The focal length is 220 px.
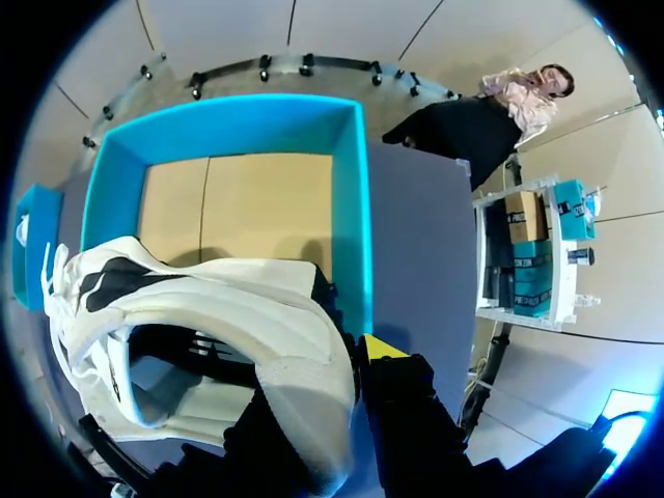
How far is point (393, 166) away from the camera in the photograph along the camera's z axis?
1.238 feet

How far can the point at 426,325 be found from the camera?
376 millimetres

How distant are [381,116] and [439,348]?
1.444 meters

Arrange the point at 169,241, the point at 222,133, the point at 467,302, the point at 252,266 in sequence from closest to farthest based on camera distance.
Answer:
the point at 252,266
the point at 222,133
the point at 169,241
the point at 467,302

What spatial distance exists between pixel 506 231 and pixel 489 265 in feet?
0.846

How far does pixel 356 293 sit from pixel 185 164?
1.140 ft

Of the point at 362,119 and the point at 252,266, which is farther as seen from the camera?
the point at 362,119

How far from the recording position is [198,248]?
0.280 metres

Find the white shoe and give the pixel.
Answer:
(209, 301)

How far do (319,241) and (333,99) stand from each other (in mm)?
203

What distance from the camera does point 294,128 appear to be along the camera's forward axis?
252 mm

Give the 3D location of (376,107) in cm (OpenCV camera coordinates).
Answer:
(20.4, -103.2, 126.6)

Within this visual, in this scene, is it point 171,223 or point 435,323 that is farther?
point 435,323

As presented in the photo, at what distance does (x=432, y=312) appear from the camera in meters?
0.381

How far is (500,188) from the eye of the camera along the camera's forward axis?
1.592m

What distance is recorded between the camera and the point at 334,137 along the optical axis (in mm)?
284

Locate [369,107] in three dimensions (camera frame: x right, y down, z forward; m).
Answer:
(0.158, -1.018, 1.253)

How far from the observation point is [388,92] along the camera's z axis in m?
1.305
